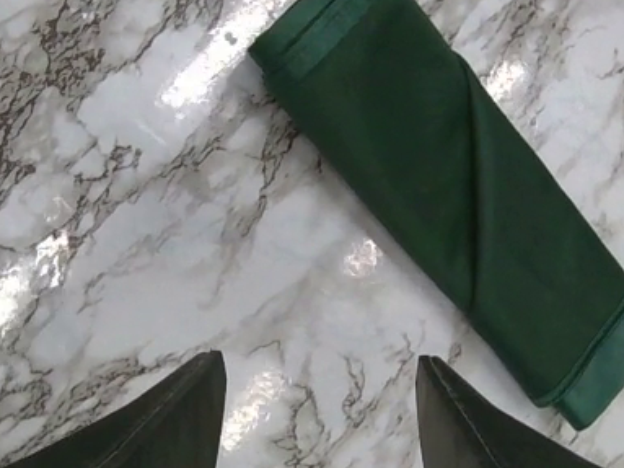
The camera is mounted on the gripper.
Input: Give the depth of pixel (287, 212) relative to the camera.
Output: 0.295 m
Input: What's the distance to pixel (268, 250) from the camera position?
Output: 0.292 m
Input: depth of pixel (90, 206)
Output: 0.270 m
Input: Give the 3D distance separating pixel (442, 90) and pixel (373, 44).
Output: 0.041 m
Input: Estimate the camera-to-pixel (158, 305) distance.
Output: 0.278 m
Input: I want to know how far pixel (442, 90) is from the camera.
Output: 0.292 m
